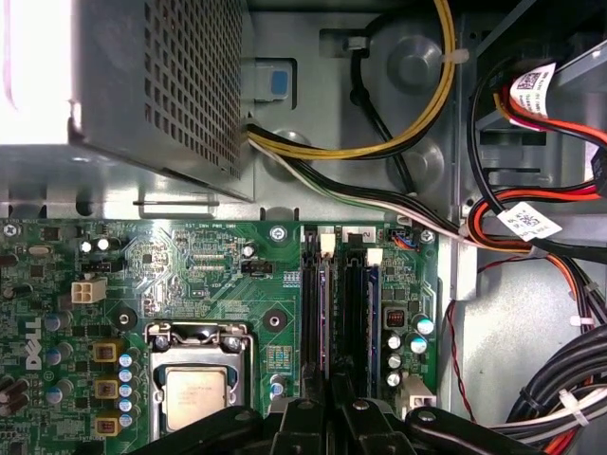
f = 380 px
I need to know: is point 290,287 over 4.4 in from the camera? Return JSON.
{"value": true}

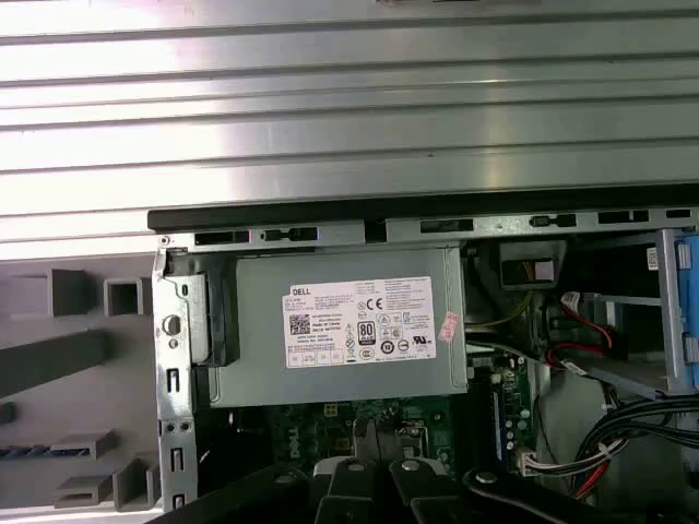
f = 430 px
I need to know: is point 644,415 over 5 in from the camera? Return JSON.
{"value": true}

